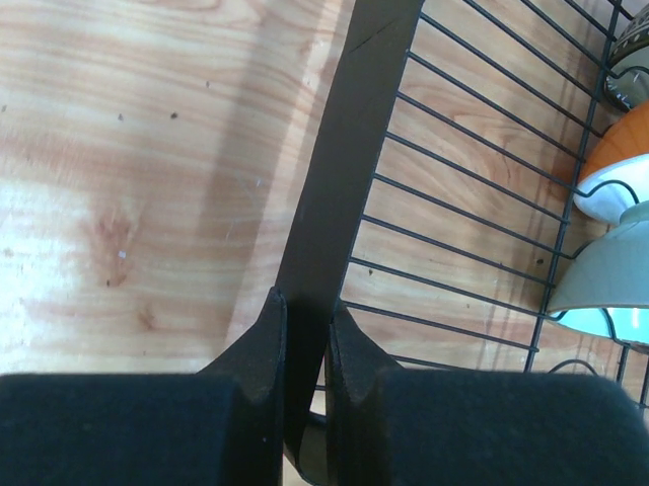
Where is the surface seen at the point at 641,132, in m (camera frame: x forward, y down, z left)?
(0.220, -0.055, -0.157)

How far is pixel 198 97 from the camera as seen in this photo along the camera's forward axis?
0.546ft

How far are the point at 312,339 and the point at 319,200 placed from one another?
0.048 meters

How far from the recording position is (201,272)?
0.172 m

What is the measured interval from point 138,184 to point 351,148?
0.079 metres

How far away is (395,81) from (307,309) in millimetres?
72

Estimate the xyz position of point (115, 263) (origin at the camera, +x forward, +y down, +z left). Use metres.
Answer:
(0.156, 0.008, 0.076)

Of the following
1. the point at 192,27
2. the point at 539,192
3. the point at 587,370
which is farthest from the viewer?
the point at 587,370

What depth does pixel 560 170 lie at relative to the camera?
0.892ft

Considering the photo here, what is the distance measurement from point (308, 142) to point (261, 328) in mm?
105

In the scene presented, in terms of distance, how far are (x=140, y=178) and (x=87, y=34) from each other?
5.1cm

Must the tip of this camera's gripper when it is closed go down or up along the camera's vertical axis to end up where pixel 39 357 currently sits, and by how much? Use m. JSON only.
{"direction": "down", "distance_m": 0.020}

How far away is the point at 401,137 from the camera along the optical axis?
0.691ft

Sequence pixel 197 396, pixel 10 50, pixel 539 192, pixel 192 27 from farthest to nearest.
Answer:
1. pixel 539 192
2. pixel 192 27
3. pixel 10 50
4. pixel 197 396

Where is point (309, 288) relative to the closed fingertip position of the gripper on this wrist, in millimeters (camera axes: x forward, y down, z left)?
(-13, -6, 0)

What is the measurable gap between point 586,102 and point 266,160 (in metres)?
0.220

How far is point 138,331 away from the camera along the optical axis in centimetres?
16.2

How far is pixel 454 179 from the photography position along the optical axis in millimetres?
231

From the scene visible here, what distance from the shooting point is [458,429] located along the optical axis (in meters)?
0.032

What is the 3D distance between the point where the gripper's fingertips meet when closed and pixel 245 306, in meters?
0.043

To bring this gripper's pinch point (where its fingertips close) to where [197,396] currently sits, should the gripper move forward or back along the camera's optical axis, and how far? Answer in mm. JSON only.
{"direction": "back", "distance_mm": 116}

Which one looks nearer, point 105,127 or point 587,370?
point 105,127

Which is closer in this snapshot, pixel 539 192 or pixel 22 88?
pixel 22 88

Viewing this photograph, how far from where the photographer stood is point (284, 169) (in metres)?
0.185

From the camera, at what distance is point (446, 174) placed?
22.9cm

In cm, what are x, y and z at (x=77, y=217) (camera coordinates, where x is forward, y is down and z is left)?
(15.0, -0.9, 8.6)
